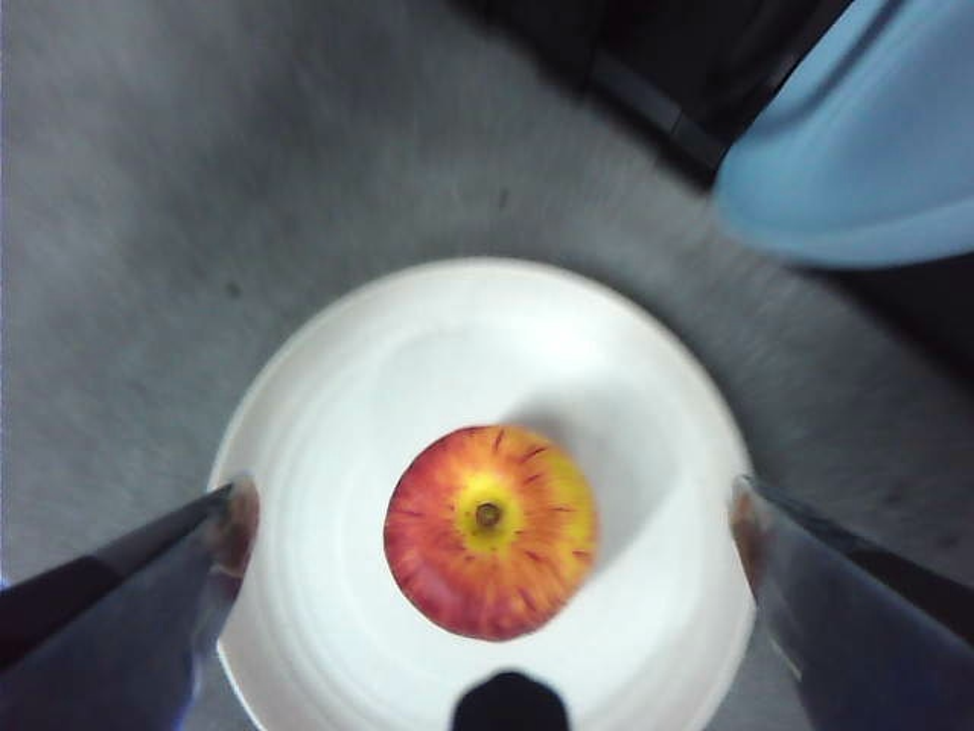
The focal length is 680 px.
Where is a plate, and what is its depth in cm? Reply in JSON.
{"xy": [458, 351], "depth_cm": 27.9}
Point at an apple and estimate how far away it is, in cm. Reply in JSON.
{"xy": [487, 527], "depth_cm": 20.4}
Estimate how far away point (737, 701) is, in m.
0.263
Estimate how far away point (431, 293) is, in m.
0.274
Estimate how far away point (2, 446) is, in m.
0.295
